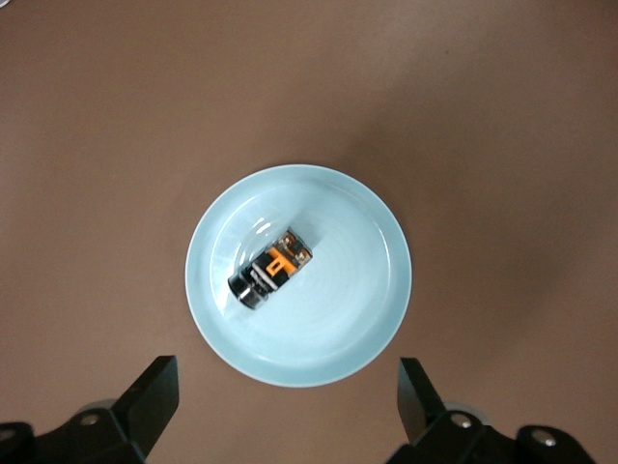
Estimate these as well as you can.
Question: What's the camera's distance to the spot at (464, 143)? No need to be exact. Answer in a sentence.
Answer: Seen from the camera, the spot at (464, 143) lies at a depth of 315mm.

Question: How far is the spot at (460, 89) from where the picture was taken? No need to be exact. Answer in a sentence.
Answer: The image puts the spot at (460, 89) at a depth of 309mm.

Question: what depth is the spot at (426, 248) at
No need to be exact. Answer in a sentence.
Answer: The camera is separated from the spot at (426, 248) by 325mm.

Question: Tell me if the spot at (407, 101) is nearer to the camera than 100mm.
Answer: no

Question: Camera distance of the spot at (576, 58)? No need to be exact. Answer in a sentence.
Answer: The spot at (576, 58) has a depth from the camera of 309mm.

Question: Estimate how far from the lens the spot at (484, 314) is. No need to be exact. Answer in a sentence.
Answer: The image puts the spot at (484, 314) at a depth of 333mm.

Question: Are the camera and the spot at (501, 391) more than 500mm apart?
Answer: no

